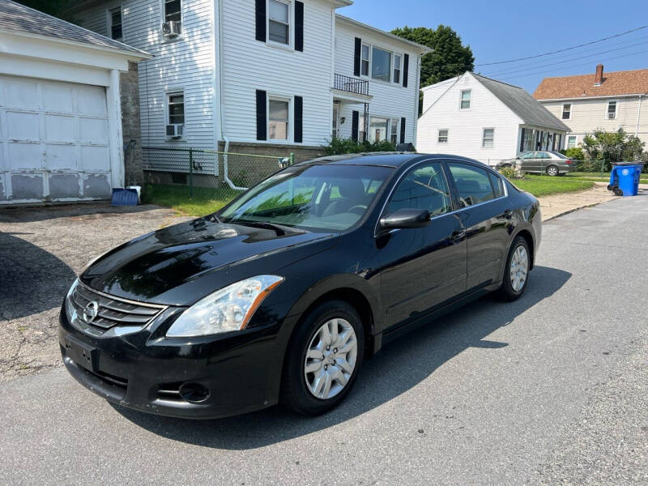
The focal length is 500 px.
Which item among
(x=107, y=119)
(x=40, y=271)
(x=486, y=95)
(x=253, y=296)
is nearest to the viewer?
(x=253, y=296)

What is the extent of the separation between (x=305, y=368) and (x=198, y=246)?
1111 millimetres

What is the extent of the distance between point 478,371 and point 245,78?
568 inches

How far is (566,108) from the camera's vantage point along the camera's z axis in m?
45.8

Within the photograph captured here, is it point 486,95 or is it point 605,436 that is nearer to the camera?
point 605,436

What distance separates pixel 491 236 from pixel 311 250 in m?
2.36

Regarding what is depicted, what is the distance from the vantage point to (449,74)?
5478cm

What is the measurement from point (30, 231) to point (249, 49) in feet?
34.4

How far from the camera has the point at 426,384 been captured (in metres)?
3.55

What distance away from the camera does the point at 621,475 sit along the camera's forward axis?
2529 millimetres

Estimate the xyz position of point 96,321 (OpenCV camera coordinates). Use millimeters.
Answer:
(-1304, 453, 2879)

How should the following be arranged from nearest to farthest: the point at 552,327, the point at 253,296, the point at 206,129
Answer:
the point at 253,296 < the point at 552,327 < the point at 206,129

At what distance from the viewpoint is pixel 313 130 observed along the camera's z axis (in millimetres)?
19047

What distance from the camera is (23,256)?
6383 mm

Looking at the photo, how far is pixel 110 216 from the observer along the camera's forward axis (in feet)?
31.9

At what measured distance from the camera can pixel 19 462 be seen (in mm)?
2654

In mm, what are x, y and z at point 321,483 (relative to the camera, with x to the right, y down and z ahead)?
(-14, 1193, 2484)

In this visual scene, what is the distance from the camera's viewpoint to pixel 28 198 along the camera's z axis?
34.3 feet

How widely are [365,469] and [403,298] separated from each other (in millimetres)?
1428

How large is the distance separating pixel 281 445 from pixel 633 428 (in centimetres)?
207

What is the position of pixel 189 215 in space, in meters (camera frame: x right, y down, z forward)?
(-2.75, -0.57, 10.23)

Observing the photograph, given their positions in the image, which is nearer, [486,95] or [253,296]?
[253,296]

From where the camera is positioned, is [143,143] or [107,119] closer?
[107,119]
